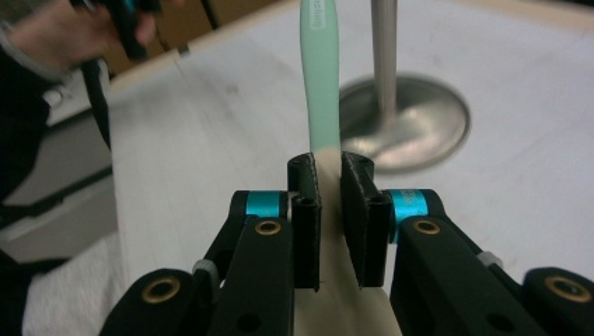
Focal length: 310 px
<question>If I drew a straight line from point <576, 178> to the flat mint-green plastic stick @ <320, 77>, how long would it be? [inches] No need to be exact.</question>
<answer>9 inches</answer>
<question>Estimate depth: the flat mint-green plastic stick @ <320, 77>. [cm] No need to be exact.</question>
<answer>13 centimeters</answer>
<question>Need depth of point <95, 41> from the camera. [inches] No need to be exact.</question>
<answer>13 inches</answer>
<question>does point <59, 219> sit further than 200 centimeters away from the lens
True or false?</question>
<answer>false</answer>
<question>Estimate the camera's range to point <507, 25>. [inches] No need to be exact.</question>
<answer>16 inches</answer>
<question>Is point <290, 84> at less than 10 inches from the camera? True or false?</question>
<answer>false</answer>
